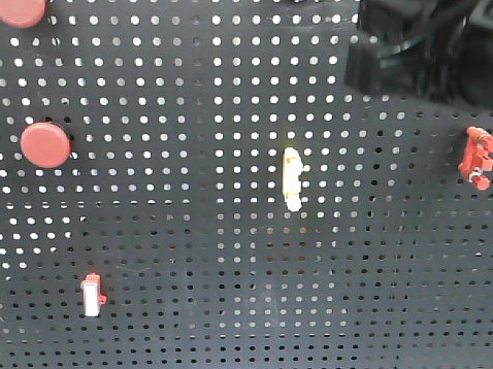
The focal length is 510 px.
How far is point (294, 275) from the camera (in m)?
0.505
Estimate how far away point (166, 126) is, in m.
0.435
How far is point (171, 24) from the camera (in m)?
0.399
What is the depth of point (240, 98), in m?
0.428
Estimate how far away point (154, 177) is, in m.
0.456
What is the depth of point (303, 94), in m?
0.428
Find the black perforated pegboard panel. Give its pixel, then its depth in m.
(130, 196), 0.462 m
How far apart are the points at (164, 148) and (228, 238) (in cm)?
10.7
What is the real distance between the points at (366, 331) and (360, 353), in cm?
3.3
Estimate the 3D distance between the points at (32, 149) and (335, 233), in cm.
28.0
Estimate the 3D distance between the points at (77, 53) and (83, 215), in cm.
14.4
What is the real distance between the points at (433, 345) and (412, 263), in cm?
11.0
